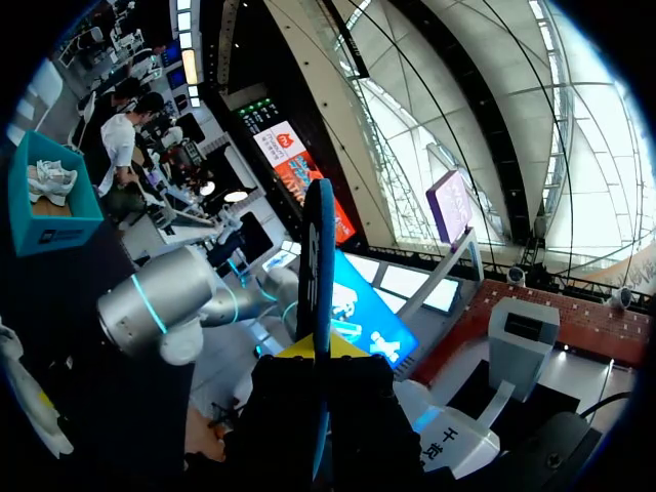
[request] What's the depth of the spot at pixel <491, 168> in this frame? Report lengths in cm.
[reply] 280.2 centimetres
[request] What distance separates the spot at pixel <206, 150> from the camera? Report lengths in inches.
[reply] 213.9 inches
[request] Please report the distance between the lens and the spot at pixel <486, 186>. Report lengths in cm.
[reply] 308.0 centimetres
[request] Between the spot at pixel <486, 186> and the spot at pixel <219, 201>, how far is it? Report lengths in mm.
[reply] 6721 millimetres
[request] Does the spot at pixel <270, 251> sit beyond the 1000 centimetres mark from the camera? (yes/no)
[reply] no
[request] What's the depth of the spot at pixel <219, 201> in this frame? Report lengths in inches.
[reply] 228.9 inches
